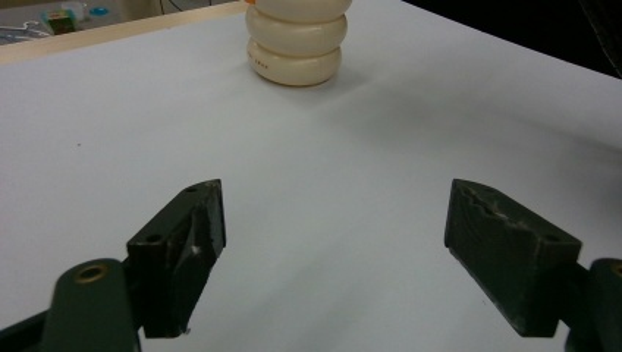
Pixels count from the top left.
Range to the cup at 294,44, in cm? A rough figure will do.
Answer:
The camera is 29cm from the cup at 294,44.
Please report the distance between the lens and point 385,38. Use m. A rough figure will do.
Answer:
It's about 0.45m away.
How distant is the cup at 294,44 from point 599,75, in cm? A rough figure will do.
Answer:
Approximately 44cm.
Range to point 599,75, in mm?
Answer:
It's about 441mm away.
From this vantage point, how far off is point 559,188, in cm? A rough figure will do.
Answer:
I'd estimate 27cm.
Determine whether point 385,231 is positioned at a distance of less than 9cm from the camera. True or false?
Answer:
False.
